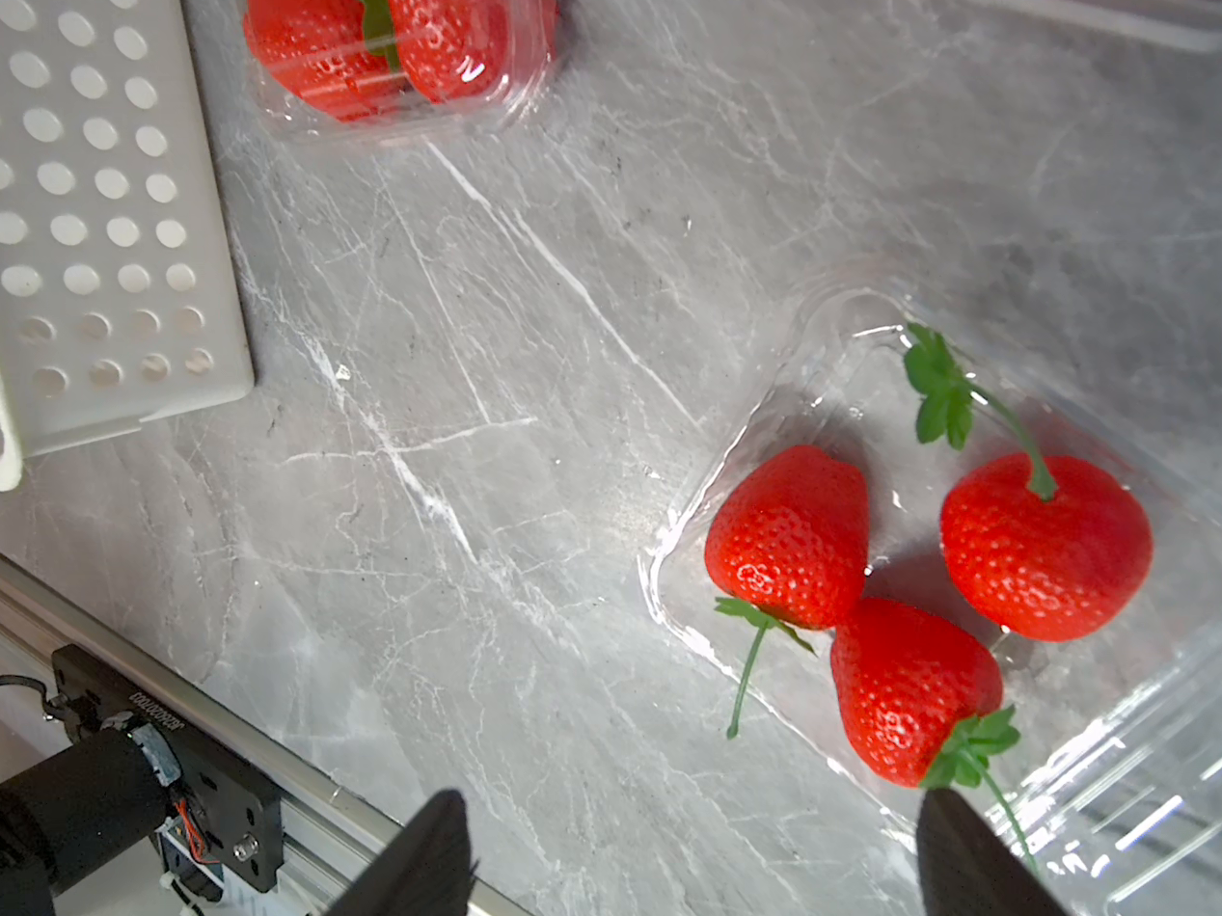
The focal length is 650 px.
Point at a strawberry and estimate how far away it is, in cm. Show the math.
Position in the image: (787, 535)
Endpoints: (724, 591), (860, 591)
Span in the image = 860 - 724 = 136 px
Physical span: about 3.3 cm
Distance = focal length * physical span / span in the image = 650 * 3.3 / 136 = 15.8 cm
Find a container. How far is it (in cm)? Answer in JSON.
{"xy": [401, 21], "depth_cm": 15.7}
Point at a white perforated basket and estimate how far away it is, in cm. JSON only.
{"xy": [15, 294], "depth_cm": 19.9}
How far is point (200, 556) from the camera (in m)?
0.324
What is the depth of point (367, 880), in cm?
7.6
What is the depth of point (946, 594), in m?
0.173
